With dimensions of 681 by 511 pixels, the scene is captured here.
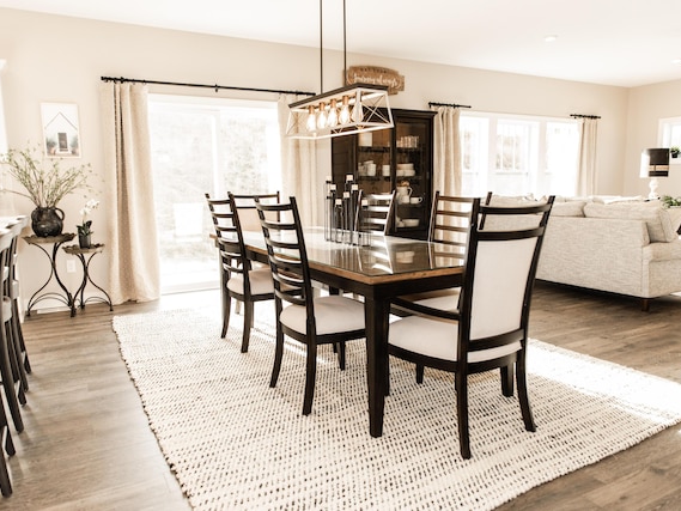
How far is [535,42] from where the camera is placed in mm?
5759

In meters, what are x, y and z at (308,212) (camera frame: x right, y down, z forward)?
(-0.37, -0.50, 5.83)

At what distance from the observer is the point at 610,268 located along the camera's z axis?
457cm

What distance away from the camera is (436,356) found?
2130 millimetres

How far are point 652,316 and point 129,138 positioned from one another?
16.3ft

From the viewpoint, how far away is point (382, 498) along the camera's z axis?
72.3 inches

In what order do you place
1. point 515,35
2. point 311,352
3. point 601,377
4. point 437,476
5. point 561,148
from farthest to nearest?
point 561,148, point 515,35, point 601,377, point 311,352, point 437,476

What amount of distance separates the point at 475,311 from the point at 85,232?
151 inches

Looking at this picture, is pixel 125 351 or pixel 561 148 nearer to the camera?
pixel 125 351

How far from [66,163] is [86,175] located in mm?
196

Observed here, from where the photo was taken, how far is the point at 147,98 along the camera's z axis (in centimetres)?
497

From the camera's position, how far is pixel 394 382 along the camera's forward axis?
2.89 meters

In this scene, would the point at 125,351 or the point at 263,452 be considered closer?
the point at 263,452

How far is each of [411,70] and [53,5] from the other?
158 inches

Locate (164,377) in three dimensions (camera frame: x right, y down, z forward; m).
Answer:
(-1.05, 0.73, 3.02)

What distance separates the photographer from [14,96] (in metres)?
4.49

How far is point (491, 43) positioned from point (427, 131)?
48.3 inches

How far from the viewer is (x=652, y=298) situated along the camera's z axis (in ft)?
15.3

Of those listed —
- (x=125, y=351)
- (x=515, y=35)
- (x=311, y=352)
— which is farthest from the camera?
(x=515, y=35)

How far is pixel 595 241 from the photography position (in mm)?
4660

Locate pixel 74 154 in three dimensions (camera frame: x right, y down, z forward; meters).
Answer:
(-2.50, -0.94, 4.77)

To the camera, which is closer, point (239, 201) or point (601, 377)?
point (601, 377)

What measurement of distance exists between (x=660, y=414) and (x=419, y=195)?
169 inches
